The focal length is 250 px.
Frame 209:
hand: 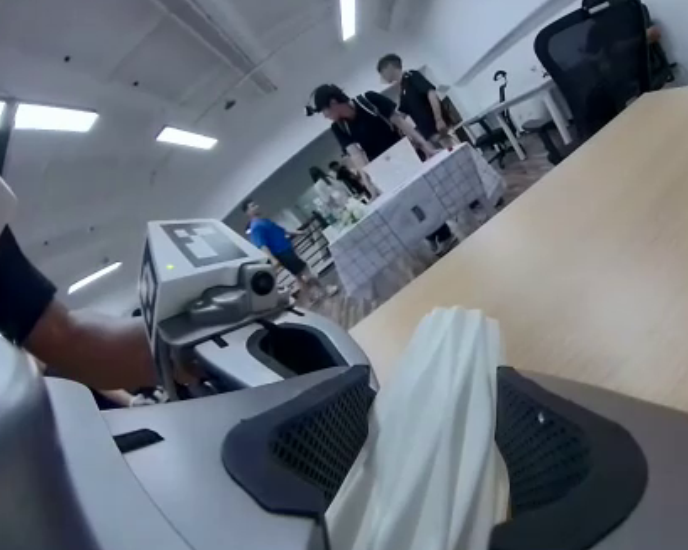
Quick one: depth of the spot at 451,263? Its depth is about 0.31 m.
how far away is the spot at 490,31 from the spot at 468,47 Roughly 0.65 m in a straight line.
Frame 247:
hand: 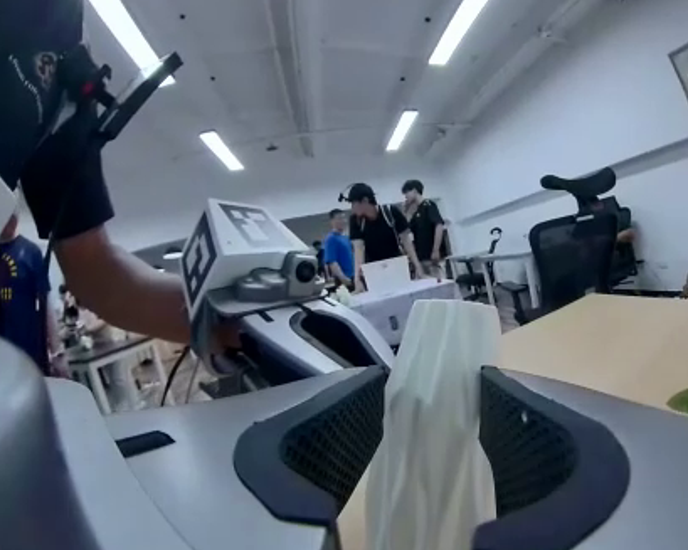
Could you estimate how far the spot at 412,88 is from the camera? The depth is 2.87 m.
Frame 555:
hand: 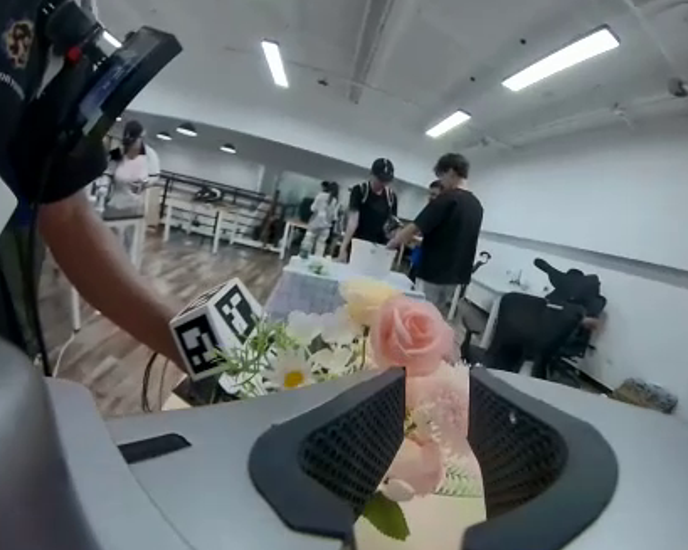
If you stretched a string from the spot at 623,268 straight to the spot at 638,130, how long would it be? Around 1.55 m, point to point.
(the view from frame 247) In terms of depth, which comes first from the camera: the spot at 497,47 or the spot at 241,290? The closer one is the spot at 241,290.
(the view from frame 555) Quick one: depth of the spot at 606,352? Somewhere near 1.64 m.
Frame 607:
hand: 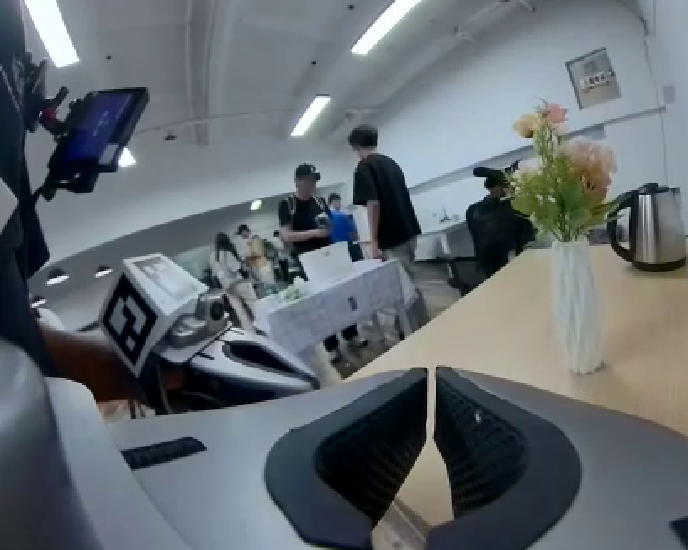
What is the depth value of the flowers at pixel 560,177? Close to 0.20 m.
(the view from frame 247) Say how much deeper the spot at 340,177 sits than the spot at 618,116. The spot at 340,177 is farther by 4.10 m.
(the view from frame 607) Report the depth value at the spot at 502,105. Depth: 2.17 m.
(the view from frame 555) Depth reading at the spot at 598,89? Its depth is about 1.38 m.
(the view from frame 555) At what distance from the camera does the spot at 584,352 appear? It's roughly 1.68 m from the lens.
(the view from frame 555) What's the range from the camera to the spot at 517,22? Maybe 1.33 m.
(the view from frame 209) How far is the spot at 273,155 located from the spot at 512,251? The distance is about 5.42 m.
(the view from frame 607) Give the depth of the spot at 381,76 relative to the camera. Roughly 3.21 m.
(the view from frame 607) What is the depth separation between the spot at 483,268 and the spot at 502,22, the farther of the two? The spot at 502,22 sits 0.30 m further back.
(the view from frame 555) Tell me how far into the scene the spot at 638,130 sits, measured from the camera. The depth is 1.19 m.
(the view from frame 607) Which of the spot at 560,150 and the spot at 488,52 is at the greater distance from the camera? Farther: the spot at 488,52
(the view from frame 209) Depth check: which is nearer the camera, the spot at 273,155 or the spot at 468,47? The spot at 468,47 is nearer the lens.
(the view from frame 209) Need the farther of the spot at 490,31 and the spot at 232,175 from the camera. The spot at 232,175 is the farther one.
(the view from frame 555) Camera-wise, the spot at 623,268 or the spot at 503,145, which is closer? The spot at 623,268 is in front.
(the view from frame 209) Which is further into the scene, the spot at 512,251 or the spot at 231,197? That would be the spot at 231,197.
